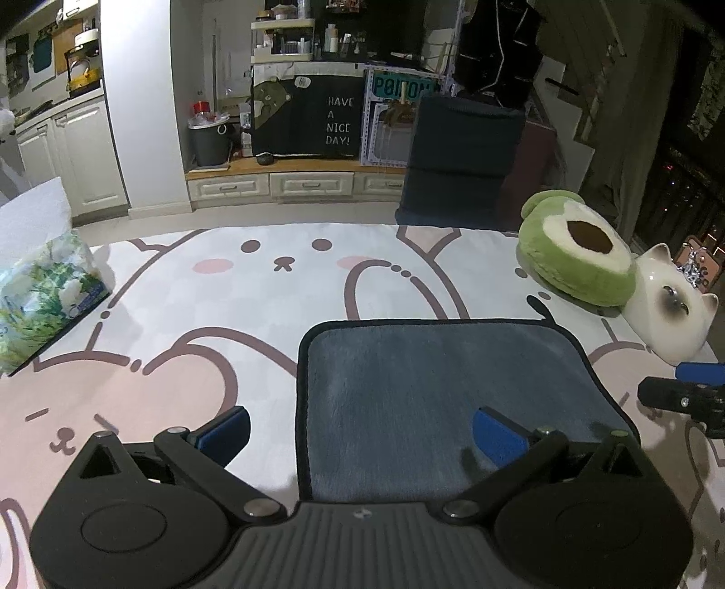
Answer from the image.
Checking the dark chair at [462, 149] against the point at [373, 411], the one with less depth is the point at [373, 411].
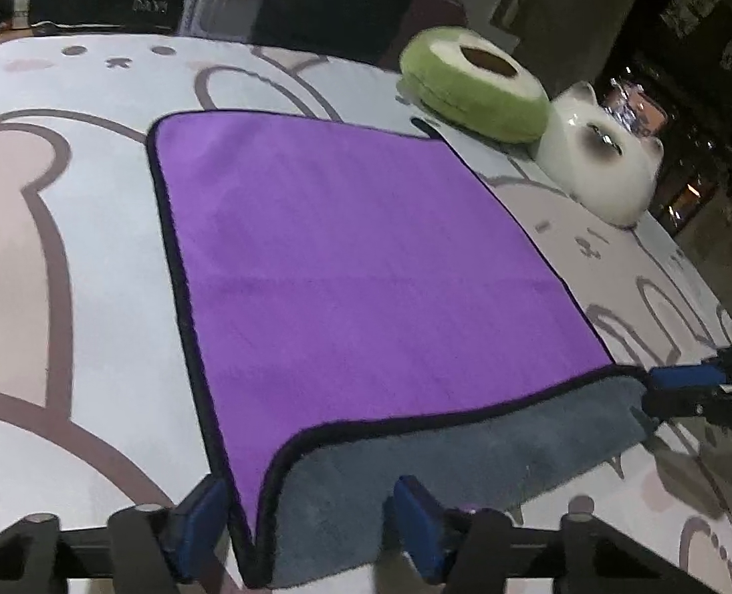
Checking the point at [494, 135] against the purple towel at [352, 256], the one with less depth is the purple towel at [352, 256].
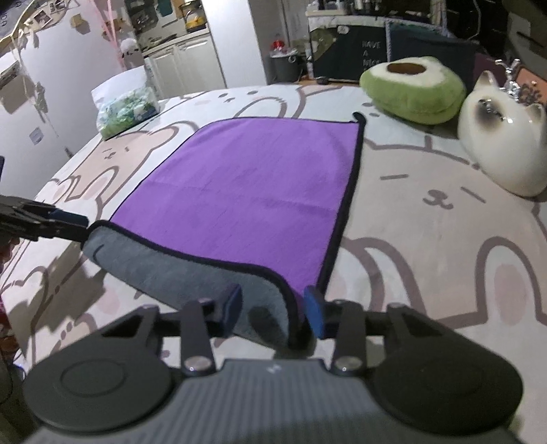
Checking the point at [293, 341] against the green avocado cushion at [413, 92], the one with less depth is the point at [293, 341].
